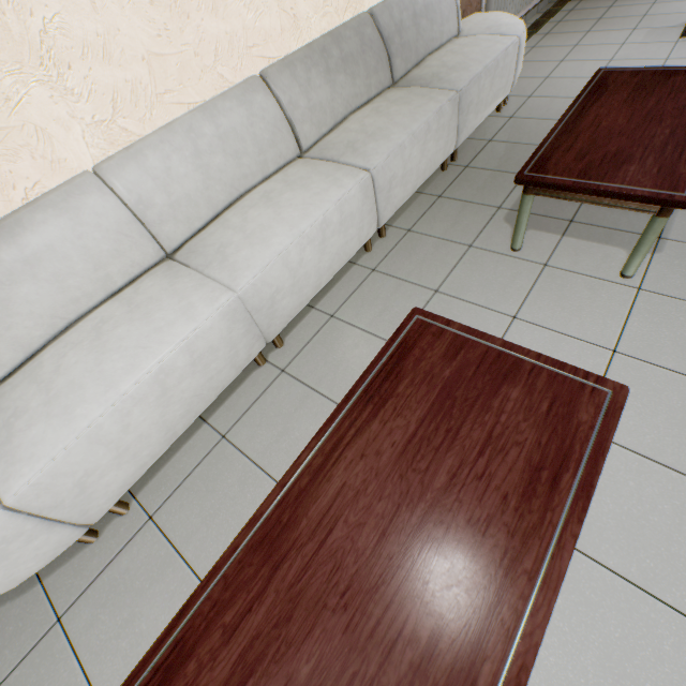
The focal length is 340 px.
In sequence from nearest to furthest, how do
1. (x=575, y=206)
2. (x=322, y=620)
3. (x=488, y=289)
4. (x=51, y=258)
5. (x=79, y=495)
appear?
(x=322, y=620) < (x=79, y=495) < (x=51, y=258) < (x=488, y=289) < (x=575, y=206)

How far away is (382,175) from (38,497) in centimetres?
244

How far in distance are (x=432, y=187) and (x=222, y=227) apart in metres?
1.92

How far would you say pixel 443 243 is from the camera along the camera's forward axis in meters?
2.53

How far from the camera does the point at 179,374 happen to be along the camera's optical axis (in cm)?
162

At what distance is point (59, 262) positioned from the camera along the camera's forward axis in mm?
1635

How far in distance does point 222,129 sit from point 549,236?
7.30 ft

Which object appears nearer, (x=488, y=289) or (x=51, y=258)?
(x=51, y=258)

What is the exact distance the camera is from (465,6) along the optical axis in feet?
12.6

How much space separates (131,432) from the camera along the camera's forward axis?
154cm

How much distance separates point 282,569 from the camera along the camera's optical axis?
100cm

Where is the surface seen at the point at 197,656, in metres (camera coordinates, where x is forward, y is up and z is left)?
(0.92, -0.84, 0.39)

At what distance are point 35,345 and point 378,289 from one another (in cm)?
191

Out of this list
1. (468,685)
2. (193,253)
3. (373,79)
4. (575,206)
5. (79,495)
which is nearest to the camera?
(468,685)

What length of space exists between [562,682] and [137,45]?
10.6 feet

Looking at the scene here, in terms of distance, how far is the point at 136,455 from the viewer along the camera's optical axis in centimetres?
161

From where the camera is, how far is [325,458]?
117cm

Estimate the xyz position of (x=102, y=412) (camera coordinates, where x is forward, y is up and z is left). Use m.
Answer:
(1.42, -0.29, 1.00)

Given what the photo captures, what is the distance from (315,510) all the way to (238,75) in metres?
2.58

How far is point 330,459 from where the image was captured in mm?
1168

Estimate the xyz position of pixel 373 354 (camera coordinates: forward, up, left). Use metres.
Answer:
(2.05, -0.07, -0.18)

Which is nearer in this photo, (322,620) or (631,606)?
(322,620)

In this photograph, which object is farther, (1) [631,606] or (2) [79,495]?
(2) [79,495]
